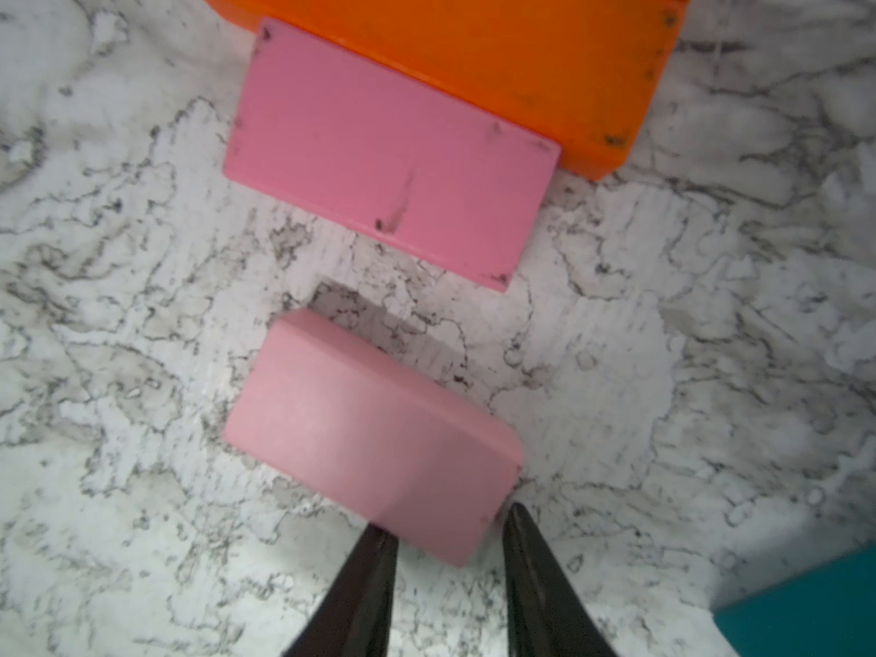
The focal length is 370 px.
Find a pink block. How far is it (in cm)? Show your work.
Pixel: (351, 141)
Edge pixels: (242, 94), (535, 217)
Span in pixels = sqrt((535 - 242)^2 + (217 - 94)^2) = 318 px
True span: about 5.9 cm
Depth = focal length * true span / span in pixels = 370 * 5.9 / 318 = 6.9 cm
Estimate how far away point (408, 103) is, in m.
0.070
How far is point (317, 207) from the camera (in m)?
0.073
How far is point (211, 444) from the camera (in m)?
0.095
